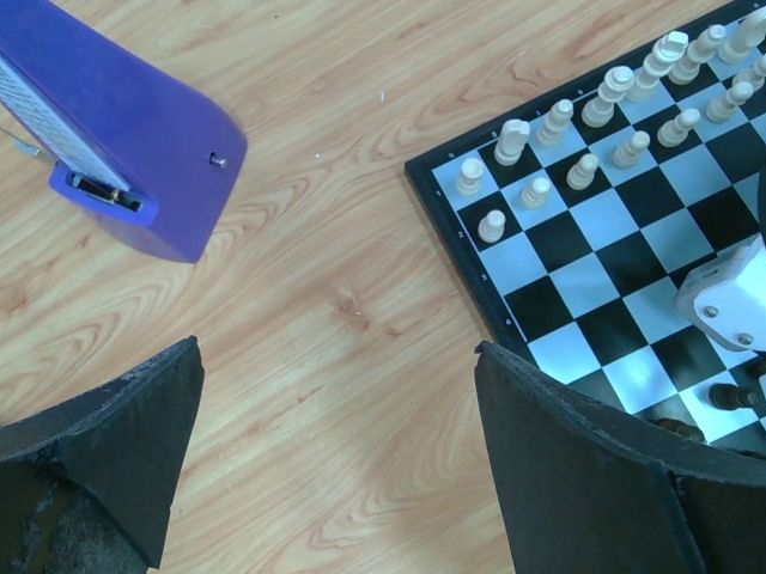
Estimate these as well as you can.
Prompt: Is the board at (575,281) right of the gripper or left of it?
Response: right

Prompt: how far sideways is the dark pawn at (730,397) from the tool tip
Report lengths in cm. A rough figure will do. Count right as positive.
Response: +22

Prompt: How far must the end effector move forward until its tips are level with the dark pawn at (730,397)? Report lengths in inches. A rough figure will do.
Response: 2

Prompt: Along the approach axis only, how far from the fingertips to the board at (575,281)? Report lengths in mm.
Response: 127

